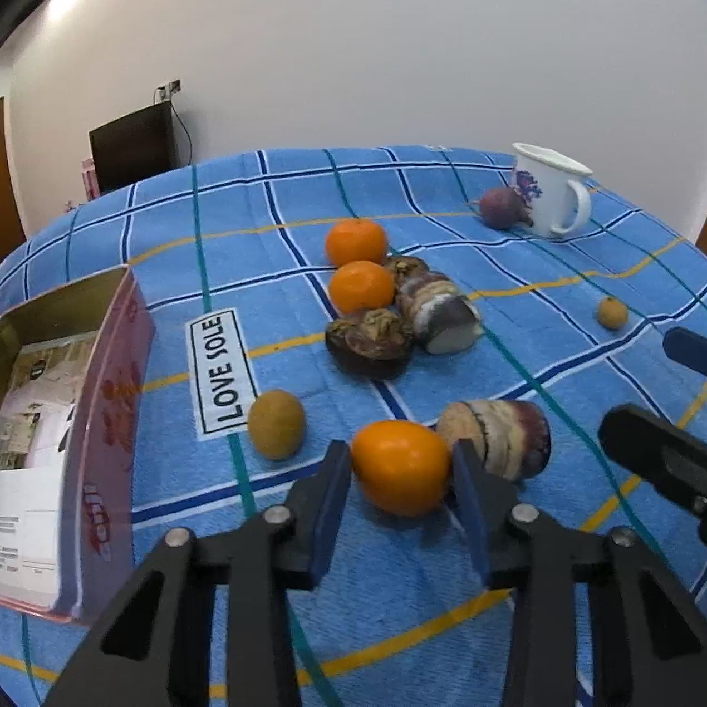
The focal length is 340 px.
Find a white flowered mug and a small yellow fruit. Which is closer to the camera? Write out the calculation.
White flowered mug: at (547, 177), depth ≈ 30.1 cm
Small yellow fruit: at (275, 414), depth ≈ 13.0 cm
Depths: 13.0 < 30.1
Answer: small yellow fruit
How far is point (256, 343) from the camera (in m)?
0.18
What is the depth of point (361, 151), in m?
0.34
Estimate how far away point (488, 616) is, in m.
0.09
